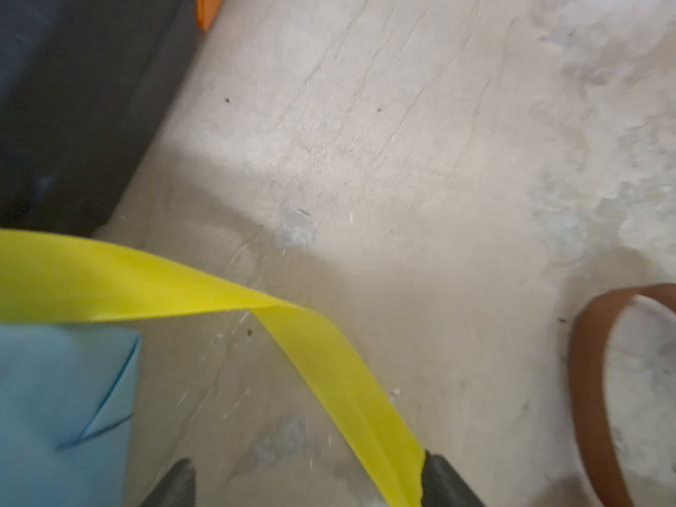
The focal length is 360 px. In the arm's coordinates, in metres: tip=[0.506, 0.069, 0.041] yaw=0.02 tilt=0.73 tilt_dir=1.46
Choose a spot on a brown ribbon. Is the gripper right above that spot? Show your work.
Brown ribbon: pixel (600, 315)
Going straight down, the gripper lands at: (299, 454)
Offset right in the image ≈ 0.109 m
Offset up in the image ≈ 0.045 m
Image right, in the arm's axes = (cos(yaw), sin(yaw)) = (cos(0.02), sin(0.02)) = (1.000, 0.020)
Image up, in the arm's axes = (-sin(yaw), cos(yaw)) = (-0.020, 1.000)
Move = offset right · image right + offset up · image up = 0.109 · (1.000, 0.020) + 0.045 · (-0.020, 1.000) = (0.108, 0.047) m
Goal = tip + move = (0.506, 0.069) + (0.108, 0.047) = (0.614, 0.116) m
Distance to move = √(0.108² + 0.047²) = 0.118 m
Lined up (within 0.02 m)? 0.118 ≥ 0.02, so no
